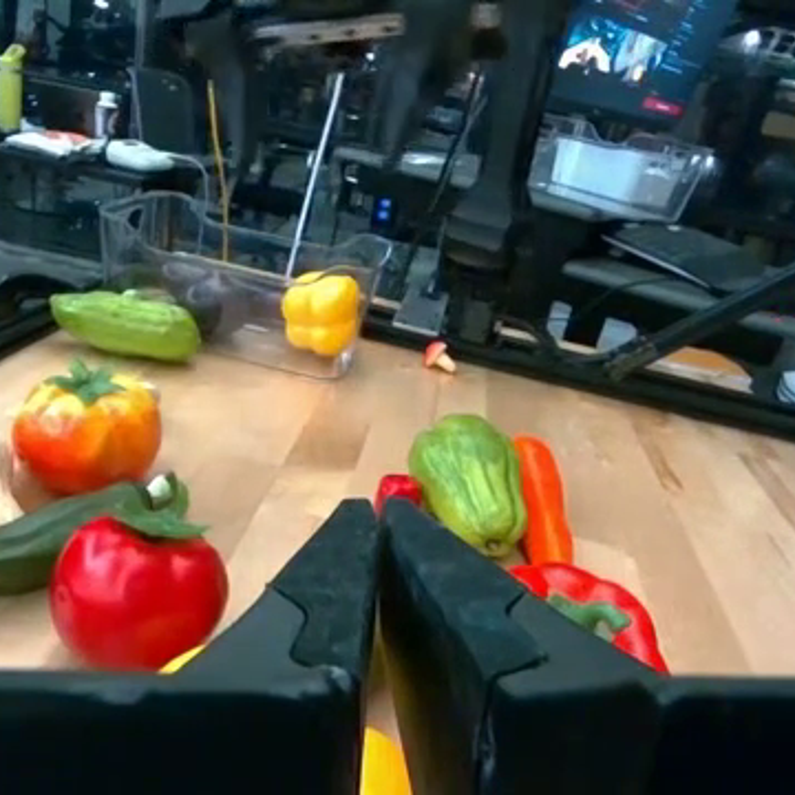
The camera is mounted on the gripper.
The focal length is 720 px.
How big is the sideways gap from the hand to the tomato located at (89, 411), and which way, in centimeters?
left 13.1 cm
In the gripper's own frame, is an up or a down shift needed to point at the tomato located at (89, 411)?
down
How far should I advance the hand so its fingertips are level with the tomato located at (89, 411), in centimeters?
26.9 cm
